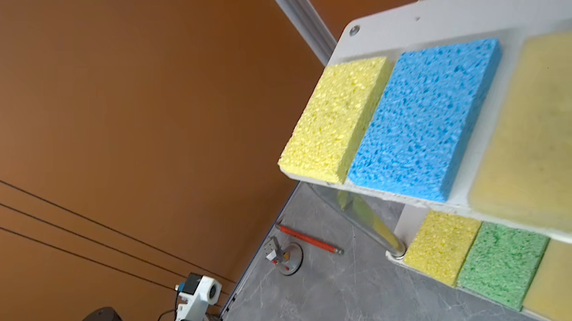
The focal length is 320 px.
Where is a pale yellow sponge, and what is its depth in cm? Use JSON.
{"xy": [318, 156], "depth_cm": 29.7}
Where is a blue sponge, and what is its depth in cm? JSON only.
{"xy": [419, 132], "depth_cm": 23.8}
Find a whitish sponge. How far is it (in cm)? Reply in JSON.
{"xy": [570, 159], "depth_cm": 16.4}
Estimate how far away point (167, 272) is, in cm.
77.6
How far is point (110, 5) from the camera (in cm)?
56.7
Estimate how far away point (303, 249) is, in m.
0.743
